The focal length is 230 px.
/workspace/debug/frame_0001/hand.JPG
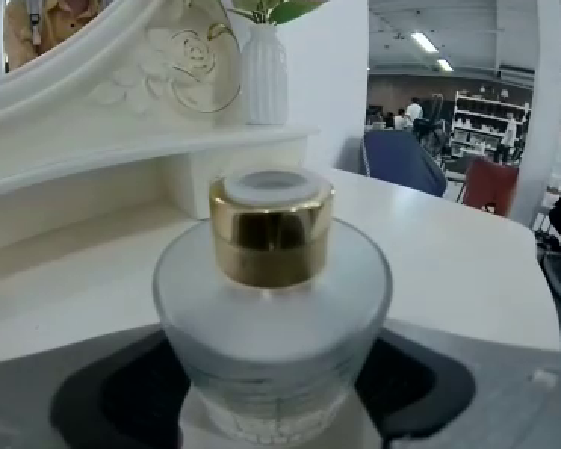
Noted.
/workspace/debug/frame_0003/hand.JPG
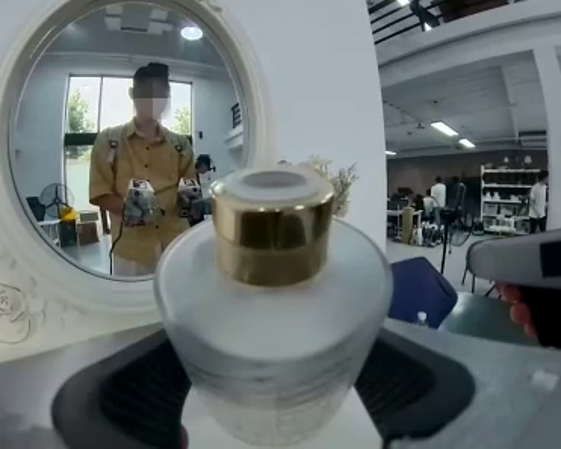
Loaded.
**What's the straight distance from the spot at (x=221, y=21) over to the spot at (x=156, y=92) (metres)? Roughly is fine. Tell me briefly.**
0.21 metres

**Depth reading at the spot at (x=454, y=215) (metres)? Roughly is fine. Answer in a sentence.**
The camera is 2.53 metres from the spot at (x=454, y=215).

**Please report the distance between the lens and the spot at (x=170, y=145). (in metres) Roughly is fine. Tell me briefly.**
Roughly 0.38 metres from the viewpoint.

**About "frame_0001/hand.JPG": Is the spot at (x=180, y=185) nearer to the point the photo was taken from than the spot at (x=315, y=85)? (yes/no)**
yes

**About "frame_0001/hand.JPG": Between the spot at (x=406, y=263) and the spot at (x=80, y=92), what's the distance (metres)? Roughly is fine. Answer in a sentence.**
I get 0.37 metres.

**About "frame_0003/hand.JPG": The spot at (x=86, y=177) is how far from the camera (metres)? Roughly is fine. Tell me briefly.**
Maybe 0.30 metres.

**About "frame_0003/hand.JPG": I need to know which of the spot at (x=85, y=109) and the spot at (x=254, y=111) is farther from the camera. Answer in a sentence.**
The spot at (x=254, y=111) is the more distant one.

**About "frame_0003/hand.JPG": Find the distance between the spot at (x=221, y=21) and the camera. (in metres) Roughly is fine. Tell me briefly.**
Looks like 0.35 metres.

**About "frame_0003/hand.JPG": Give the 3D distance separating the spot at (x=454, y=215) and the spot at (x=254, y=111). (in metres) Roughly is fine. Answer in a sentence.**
I get 3.07 metres.

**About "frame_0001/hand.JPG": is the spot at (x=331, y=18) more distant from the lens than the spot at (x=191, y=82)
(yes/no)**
yes

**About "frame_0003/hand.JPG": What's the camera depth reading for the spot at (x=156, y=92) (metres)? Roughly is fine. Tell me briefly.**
Estimated at 0.35 metres.

